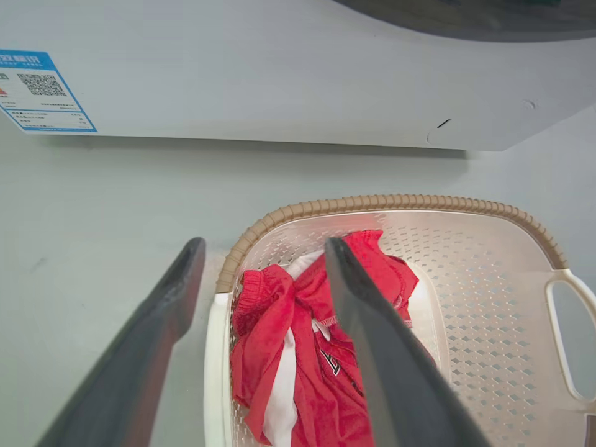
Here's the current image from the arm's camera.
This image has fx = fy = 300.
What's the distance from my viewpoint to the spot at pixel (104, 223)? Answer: 11.3 inches
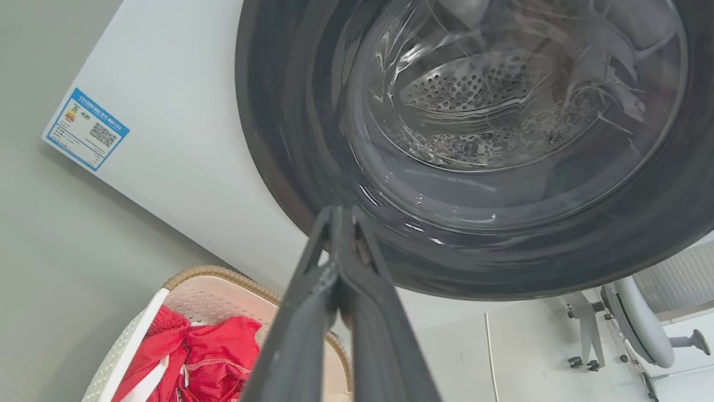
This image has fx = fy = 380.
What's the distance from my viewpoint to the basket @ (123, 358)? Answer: 11.2 inches
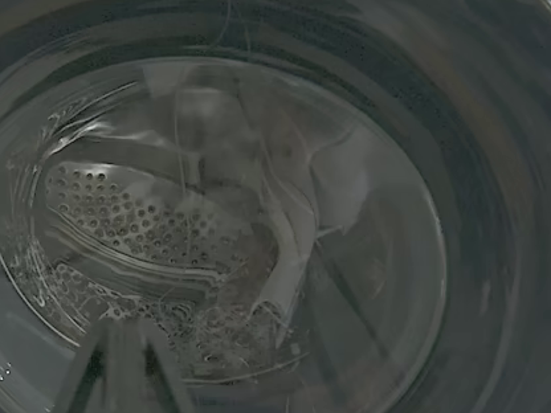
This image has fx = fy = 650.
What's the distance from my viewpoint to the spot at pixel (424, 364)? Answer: 16.9 inches
